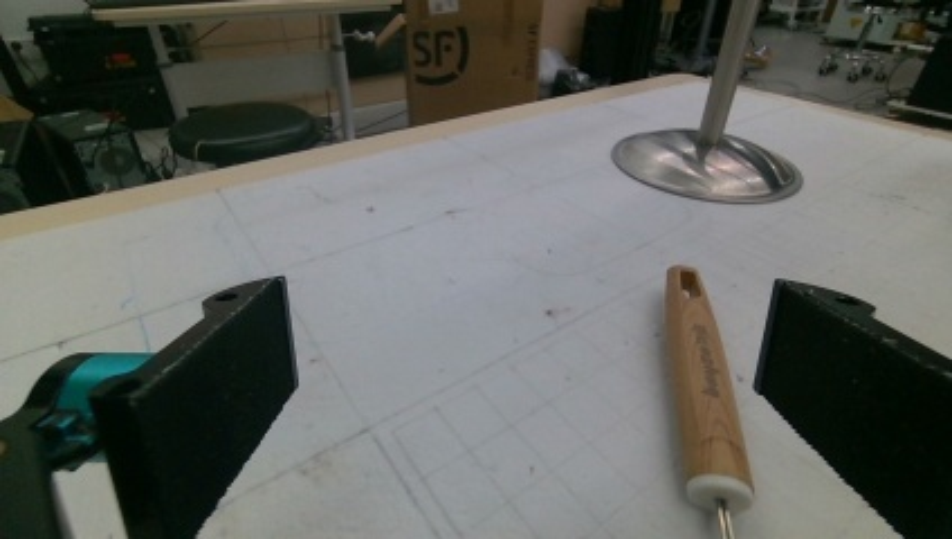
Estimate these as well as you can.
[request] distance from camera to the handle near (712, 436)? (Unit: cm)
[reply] 16.6 cm
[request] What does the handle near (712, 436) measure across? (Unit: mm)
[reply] 21 mm
